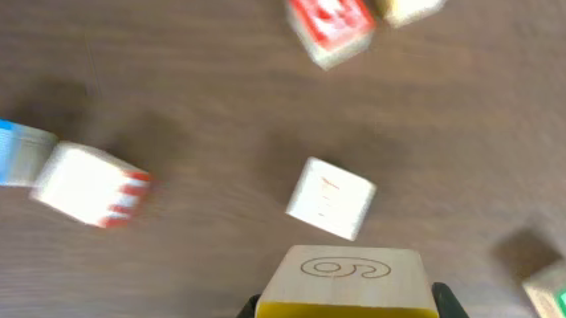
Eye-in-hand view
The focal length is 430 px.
- the plain block at (329, 196)-pixel (81, 113) closer to camera: plain block at (329, 196)
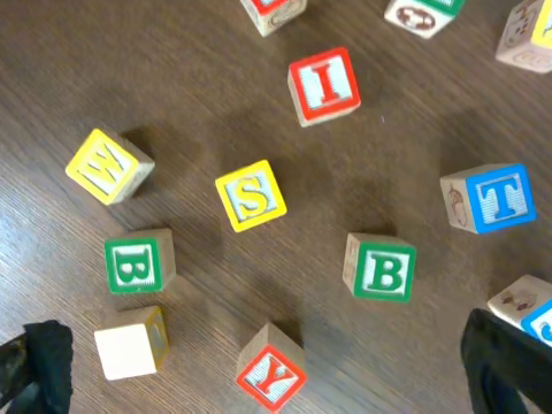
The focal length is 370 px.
- pixel (252, 262)-pixel (224, 188) closer to camera: pixel (224, 188)
